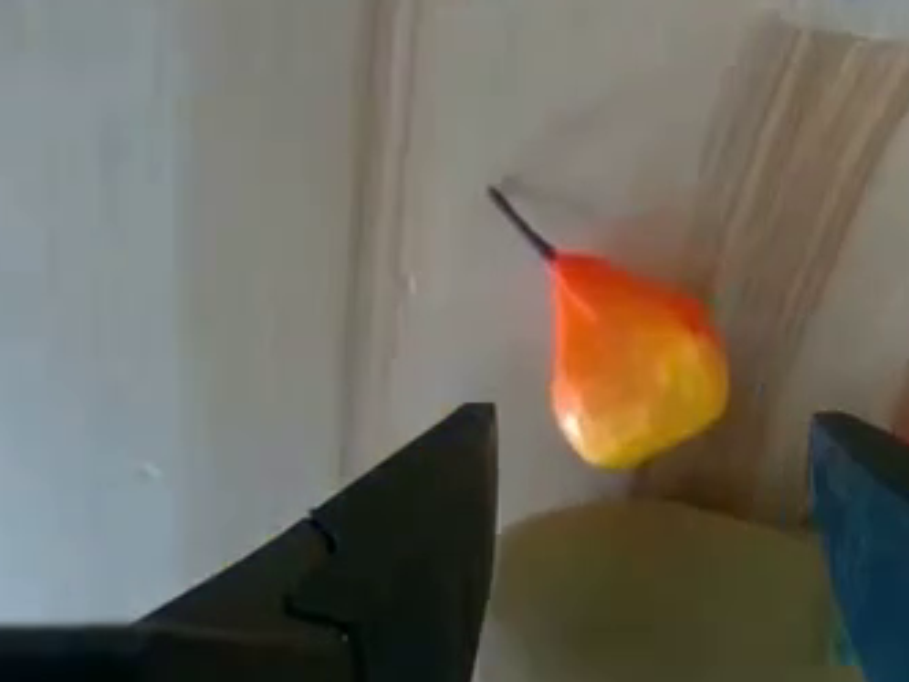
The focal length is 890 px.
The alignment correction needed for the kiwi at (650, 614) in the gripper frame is 0.001 m right and 0.034 m down.
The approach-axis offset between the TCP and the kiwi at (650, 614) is 0.010 m.
